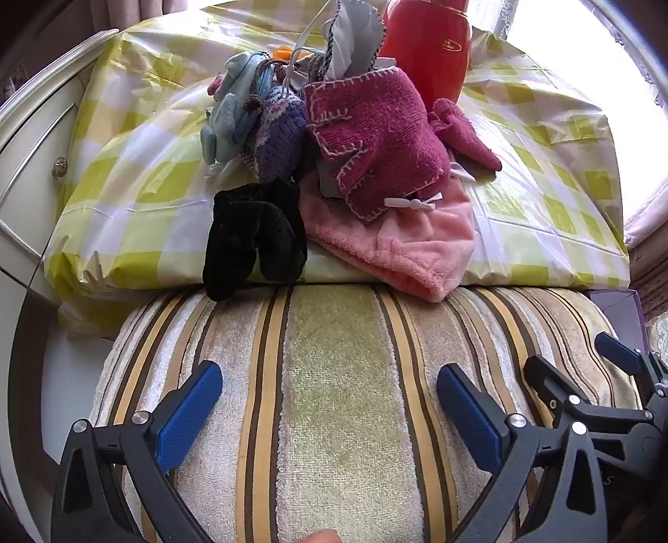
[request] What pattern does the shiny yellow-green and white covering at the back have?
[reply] It has a checked pattern.
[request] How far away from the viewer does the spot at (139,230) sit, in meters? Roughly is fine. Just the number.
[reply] 0.18
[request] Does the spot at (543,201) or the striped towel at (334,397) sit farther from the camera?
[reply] spot at (543,201)
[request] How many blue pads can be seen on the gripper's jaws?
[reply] There are two blue pads.
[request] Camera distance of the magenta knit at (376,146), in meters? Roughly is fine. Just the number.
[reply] 0.14
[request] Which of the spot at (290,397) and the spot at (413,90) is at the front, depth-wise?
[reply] spot at (290,397)
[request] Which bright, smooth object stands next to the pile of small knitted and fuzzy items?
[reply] A shiny red container stands next to the pile.
